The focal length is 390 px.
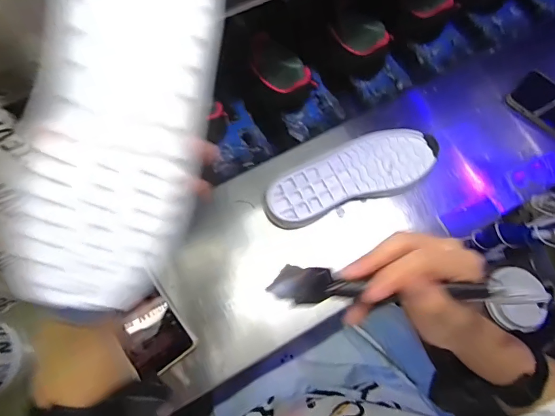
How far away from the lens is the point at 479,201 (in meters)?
0.578

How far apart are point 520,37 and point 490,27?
0.066m

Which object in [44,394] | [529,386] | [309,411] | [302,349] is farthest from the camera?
[302,349]

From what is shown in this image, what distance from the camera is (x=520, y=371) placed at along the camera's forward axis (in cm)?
32.8

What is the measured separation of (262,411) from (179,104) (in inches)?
17.10

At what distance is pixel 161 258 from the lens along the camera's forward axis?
10.98 inches

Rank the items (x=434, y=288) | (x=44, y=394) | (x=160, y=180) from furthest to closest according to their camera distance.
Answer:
(x=44, y=394) → (x=160, y=180) → (x=434, y=288)

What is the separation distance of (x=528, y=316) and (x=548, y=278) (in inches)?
5.12

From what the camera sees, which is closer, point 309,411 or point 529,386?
point 529,386

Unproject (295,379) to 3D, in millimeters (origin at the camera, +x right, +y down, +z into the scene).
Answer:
(28, 265, 599)

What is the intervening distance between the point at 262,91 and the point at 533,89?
450 millimetres

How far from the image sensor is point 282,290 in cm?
24.7

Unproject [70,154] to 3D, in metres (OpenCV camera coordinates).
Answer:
(-0.127, -0.033, 0.243)

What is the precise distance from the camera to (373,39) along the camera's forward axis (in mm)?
617

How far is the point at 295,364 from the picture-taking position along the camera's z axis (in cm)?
61.9

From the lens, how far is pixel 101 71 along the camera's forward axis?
0.776ft

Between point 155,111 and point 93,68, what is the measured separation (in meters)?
0.041

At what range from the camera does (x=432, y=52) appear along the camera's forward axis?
27.49 inches

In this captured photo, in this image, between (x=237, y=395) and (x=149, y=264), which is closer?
(x=149, y=264)

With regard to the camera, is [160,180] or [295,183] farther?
[295,183]

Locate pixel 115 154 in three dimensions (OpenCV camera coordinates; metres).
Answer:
(-0.104, -0.035, 0.253)

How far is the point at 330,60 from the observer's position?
2.225 ft

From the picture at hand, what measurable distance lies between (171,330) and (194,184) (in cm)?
29.9
